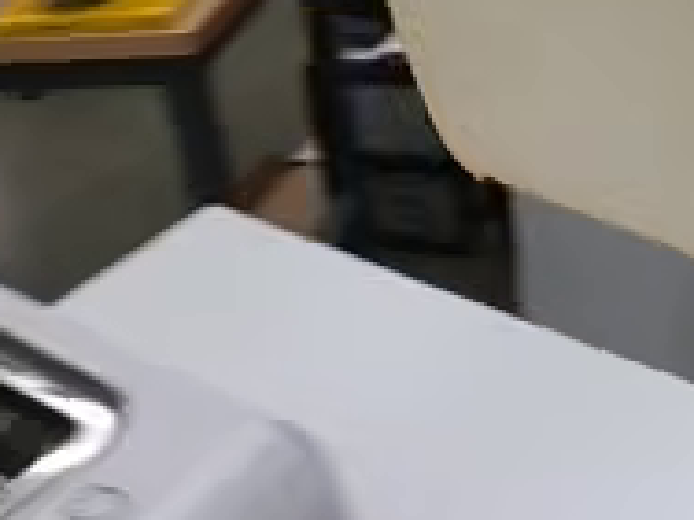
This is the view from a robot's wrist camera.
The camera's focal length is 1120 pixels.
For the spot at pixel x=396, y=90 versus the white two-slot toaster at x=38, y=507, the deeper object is the spot at pixel x=396, y=90.
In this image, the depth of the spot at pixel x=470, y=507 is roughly 53.7 cm.
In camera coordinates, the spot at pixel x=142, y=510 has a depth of 25.6 cm.
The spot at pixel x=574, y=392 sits 58.4 cm from the camera.
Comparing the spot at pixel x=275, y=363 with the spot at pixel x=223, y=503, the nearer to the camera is the spot at pixel x=223, y=503.
